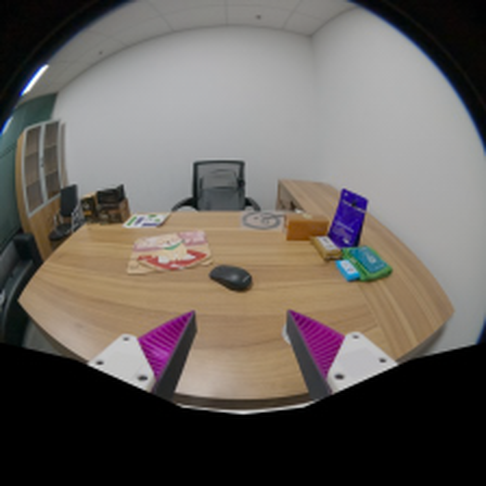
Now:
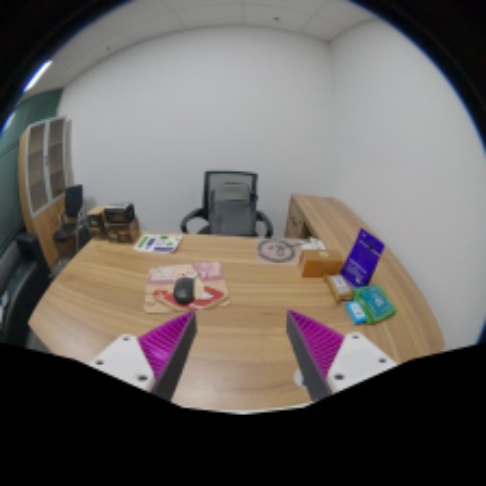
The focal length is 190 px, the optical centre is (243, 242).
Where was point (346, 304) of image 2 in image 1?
[335, 262]
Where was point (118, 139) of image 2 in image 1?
[110, 139]
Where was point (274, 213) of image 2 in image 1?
[263, 199]
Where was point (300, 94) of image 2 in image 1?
[283, 86]
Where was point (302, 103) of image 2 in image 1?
[286, 94]
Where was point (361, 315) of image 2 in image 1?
[353, 271]
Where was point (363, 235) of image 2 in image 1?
[345, 194]
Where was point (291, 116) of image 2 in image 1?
[276, 106]
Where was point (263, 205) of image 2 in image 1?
[253, 194]
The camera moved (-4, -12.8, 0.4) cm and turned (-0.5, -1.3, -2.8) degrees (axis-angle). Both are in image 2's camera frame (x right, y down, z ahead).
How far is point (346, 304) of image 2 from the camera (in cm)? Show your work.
Match in image 1: (335, 262)
Lens distortion: too large to triangulate
Estimated depth ≈ 52.6 cm
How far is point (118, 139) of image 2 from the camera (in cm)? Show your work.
Match in image 1: (110, 139)
Lens distortion: too large to triangulate
Estimated depth ≈ 153.4 cm
